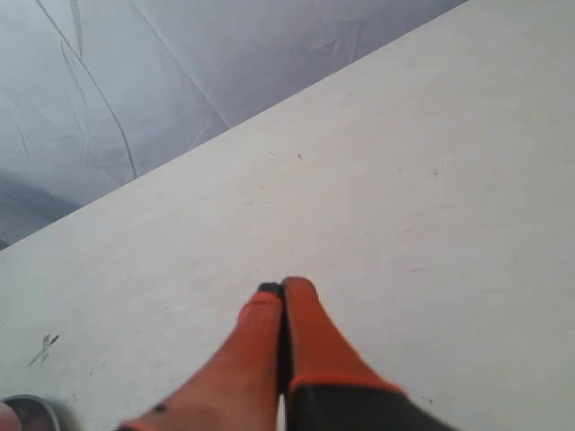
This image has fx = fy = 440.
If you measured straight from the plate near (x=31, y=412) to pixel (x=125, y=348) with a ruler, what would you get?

10.2 centimetres

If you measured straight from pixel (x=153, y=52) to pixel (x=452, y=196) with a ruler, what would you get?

60.0 centimetres

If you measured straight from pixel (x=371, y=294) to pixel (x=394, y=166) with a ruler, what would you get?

14.6 centimetres

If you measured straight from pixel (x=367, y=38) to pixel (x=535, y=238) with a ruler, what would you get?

55.3 centimetres

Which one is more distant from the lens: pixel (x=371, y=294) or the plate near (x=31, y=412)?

the plate near (x=31, y=412)

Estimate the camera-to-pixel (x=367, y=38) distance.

76.2 centimetres

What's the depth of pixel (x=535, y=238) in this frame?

29.8 centimetres

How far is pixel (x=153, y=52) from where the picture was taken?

76.8 centimetres

